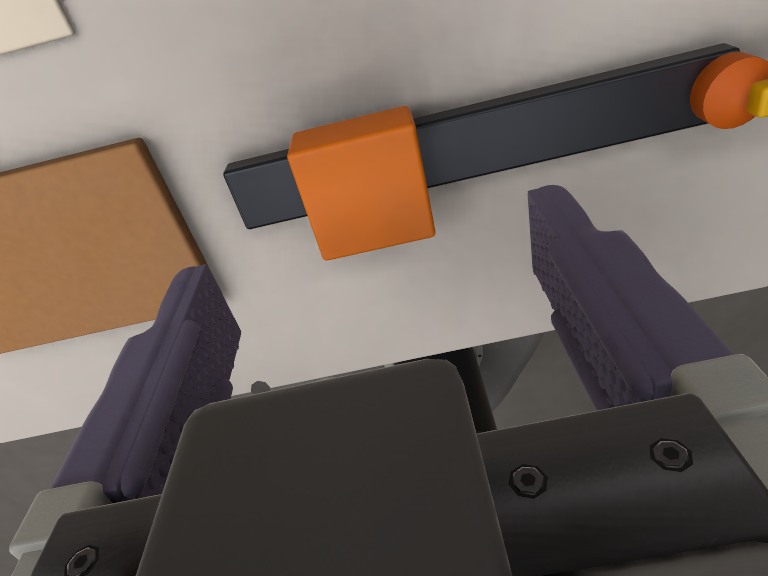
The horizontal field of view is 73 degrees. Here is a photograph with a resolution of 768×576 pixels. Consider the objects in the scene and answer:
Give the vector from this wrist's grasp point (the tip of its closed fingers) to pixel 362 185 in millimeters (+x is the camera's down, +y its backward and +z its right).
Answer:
(-34, -46, -5)

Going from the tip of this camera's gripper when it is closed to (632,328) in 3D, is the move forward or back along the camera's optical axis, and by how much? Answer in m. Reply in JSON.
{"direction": "back", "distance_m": 0.062}

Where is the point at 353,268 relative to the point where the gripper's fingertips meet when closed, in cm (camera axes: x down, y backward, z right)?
(-0.4, -11.5, -1.3)

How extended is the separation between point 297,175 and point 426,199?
0.052m

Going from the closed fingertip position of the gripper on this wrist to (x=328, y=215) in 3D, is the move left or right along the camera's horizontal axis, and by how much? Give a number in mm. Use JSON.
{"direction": "left", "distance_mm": 19}

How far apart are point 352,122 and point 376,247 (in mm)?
52

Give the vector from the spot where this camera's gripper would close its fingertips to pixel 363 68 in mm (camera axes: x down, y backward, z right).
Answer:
(-85, -57, -5)

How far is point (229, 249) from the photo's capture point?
0.859 ft

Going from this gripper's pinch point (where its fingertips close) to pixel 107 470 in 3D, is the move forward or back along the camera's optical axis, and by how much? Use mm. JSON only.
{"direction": "back", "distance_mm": 61}

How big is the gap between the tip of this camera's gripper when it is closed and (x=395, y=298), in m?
0.129

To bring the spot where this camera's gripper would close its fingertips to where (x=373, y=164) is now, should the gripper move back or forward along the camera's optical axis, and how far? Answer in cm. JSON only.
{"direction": "forward", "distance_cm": 4.1}

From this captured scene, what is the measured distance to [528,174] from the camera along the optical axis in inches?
9.74

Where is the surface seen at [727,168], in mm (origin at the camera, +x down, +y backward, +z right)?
(-58, -252, 167)

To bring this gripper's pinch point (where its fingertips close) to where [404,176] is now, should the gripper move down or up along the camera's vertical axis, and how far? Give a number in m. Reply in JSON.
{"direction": "up", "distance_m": 0.037}

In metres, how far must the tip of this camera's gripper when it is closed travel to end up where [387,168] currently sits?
0.058

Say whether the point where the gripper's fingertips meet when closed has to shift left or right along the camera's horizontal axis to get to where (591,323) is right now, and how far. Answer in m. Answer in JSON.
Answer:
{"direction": "right", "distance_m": 0.045}

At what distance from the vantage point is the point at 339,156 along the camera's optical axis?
19.6 centimetres

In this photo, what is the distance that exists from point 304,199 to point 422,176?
48mm

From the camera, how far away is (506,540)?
2.38 inches

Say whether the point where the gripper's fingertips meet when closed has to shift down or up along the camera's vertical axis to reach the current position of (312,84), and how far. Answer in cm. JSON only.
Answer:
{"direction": "up", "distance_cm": 7.9}
